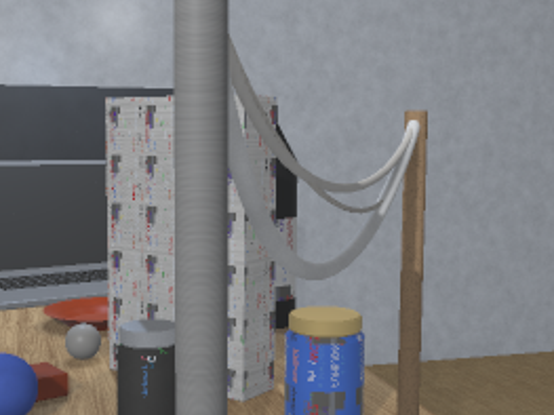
1. So how far is the jar located at [325, 371] from the ball located at [1, 390]? Reply in plain English.
roughly 29.1 cm
2. I'd like the distance from the camera to the jar located at [325, 371]. Reply in plain English.
Depth: 72.5 cm.
3. Looking at this photo, what's the depth of the laptop located at [28, 230]? Reply in plain English.
I'd say 151.5 cm.
4. From the camera, how far is pixel [194, 154]? Reply in plain English.
Roughly 30.3 cm from the viewpoint.
5. Estimate depth: pixel [78, 283]. Reply in plain English.
I'd say 140.8 cm.
